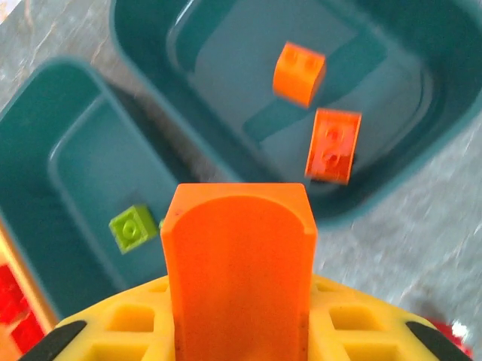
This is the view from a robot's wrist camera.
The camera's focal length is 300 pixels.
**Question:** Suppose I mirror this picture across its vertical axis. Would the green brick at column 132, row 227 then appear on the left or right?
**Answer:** right

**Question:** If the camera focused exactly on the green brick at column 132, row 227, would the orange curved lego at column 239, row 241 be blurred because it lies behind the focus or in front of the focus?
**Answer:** in front of the focus

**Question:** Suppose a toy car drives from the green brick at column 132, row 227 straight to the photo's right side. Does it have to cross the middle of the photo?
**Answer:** yes

